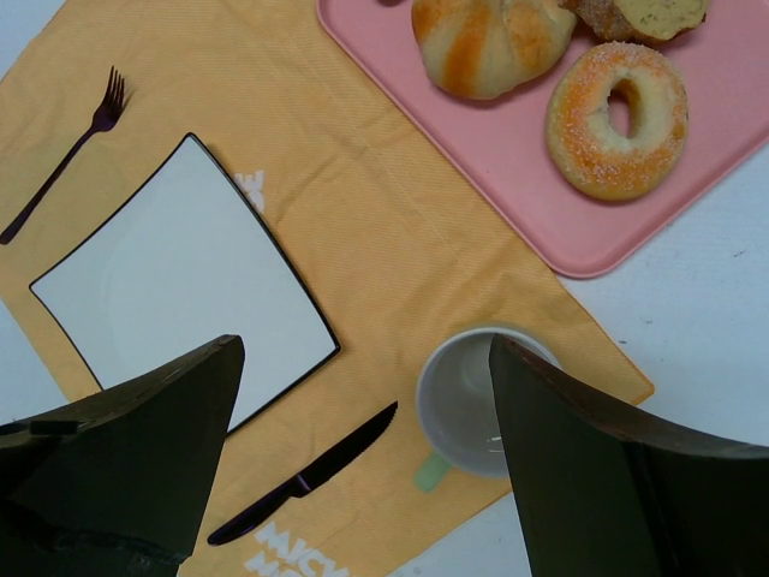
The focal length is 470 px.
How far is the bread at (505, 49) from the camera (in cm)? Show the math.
True span ≈ 9.5 cm
Edges: (421, 49), (565, 49)
Apparent span = 565 - 421 = 144 px
Distance = focal length × true span / apparent span = 470 × 9.5 / 144 = 31.0 cm
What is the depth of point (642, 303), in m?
0.32
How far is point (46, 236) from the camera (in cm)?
44.5
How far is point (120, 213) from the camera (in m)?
0.41
